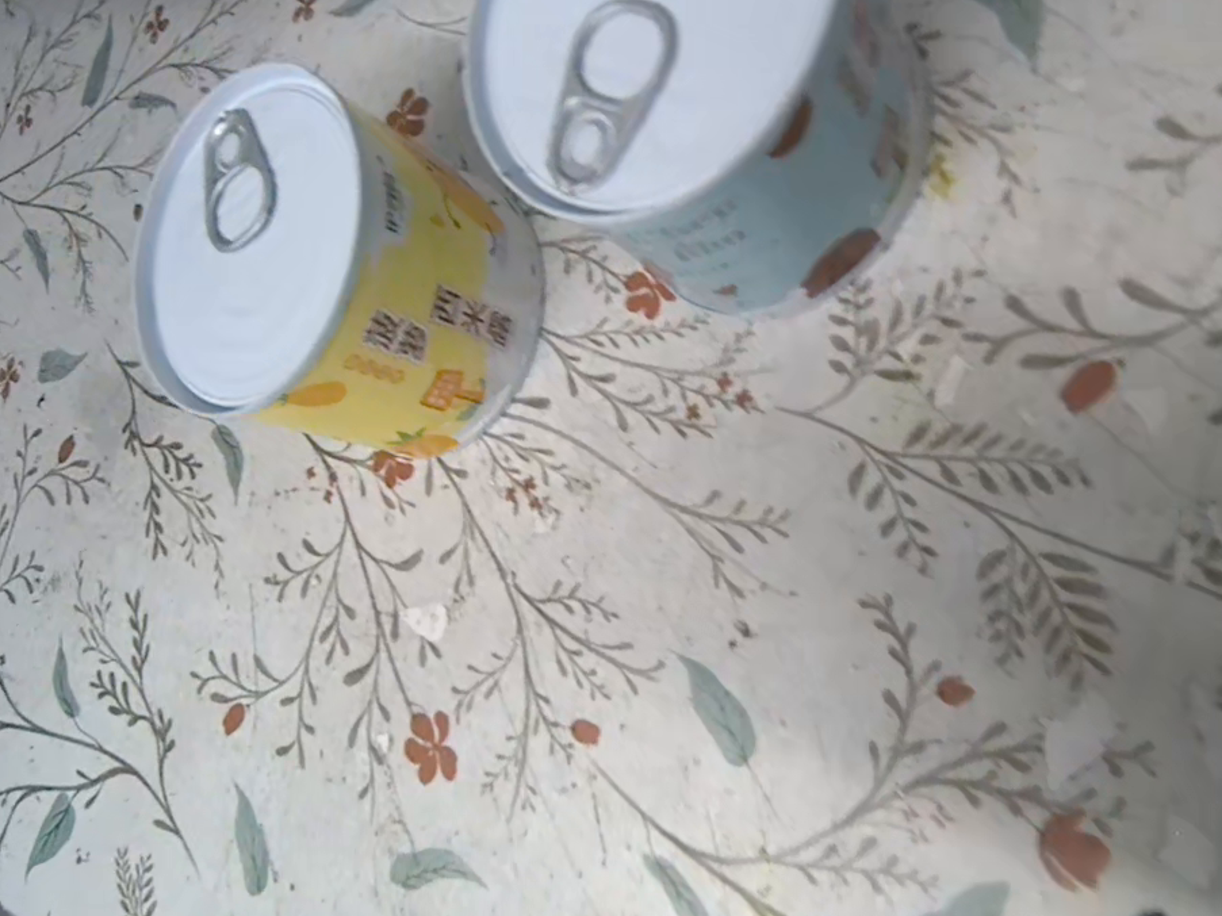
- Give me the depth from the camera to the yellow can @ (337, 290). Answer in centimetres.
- 18.3 centimetres
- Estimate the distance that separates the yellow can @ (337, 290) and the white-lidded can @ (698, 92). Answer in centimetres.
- 8.3 centimetres
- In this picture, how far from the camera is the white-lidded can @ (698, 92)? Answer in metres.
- 0.152 metres
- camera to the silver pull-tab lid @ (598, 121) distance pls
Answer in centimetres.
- 16.1 centimetres
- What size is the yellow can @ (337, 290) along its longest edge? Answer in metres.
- 0.094 metres
